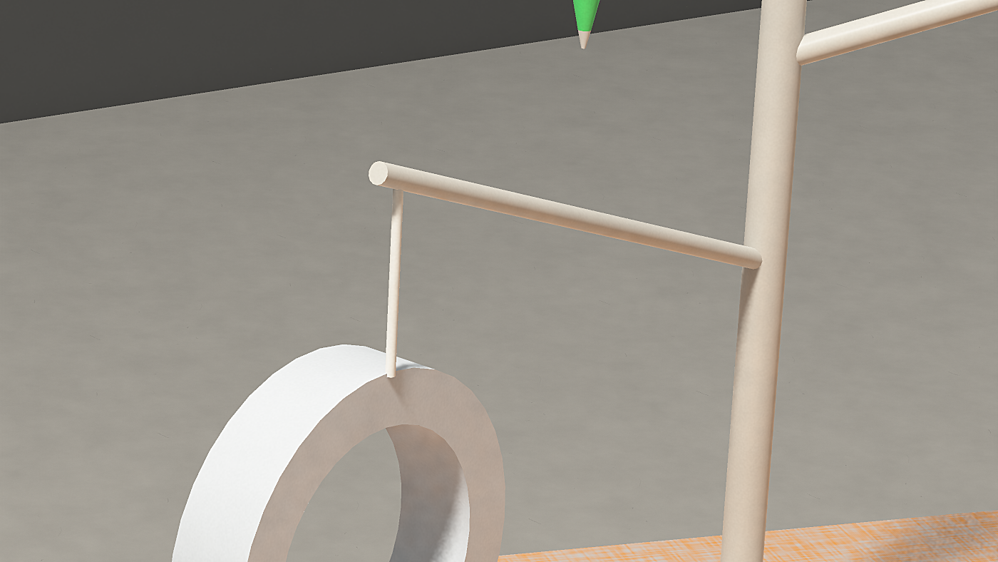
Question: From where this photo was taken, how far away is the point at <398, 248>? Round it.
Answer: 1.0 m.

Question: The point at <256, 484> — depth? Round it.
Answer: 0.9 m.

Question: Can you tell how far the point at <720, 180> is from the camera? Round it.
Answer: 4.3 m.

